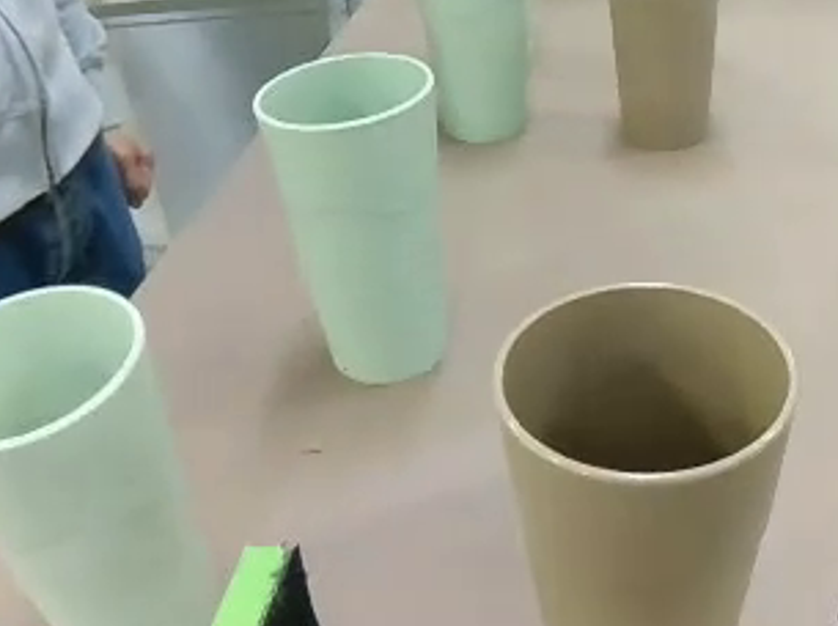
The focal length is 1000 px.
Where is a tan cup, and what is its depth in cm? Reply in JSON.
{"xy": [647, 501], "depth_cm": 24.8}
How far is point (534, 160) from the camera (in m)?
0.733
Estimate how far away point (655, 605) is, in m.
0.279
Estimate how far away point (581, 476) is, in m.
0.250
